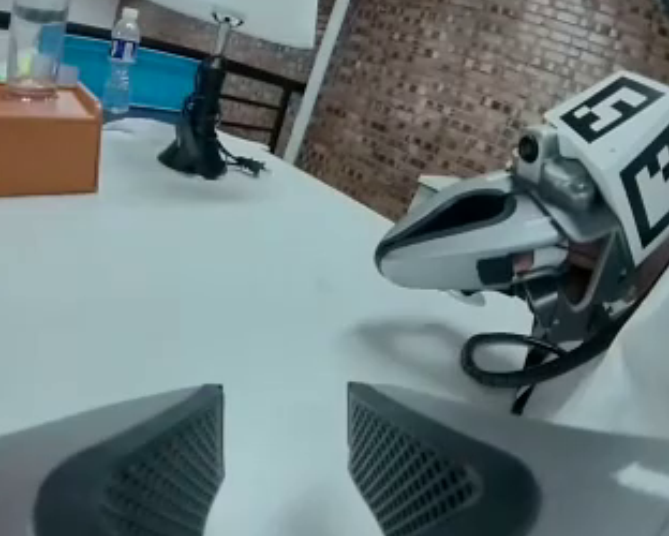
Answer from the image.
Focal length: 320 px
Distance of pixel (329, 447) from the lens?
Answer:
Around 0.148 metres.
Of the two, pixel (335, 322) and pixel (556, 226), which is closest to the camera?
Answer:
Pixel (556, 226).
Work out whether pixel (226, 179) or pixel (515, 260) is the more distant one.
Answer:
Pixel (226, 179).
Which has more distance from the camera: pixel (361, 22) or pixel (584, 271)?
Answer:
Pixel (361, 22).
